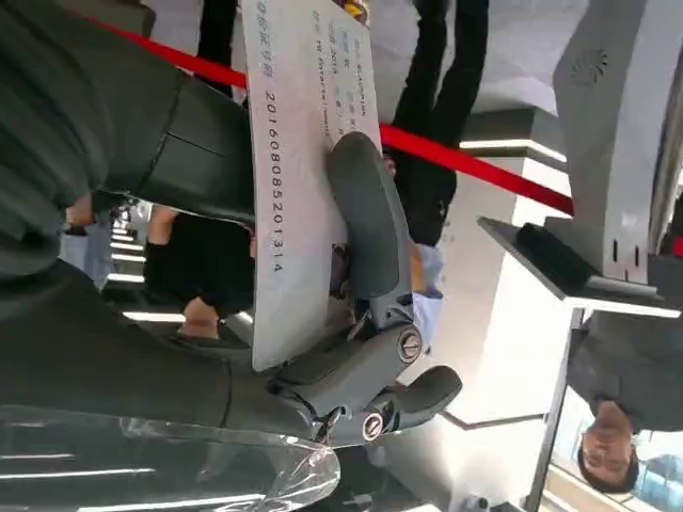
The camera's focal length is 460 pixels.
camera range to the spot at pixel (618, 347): 1.63 m
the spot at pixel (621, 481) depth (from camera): 1.57 m
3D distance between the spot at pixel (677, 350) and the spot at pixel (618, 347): 0.19 m
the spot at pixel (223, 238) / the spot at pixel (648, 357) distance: 1.62 m
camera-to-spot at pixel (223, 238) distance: 1.77 m
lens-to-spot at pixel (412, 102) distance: 1.76 m
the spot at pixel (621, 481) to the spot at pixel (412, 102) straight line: 1.60 m
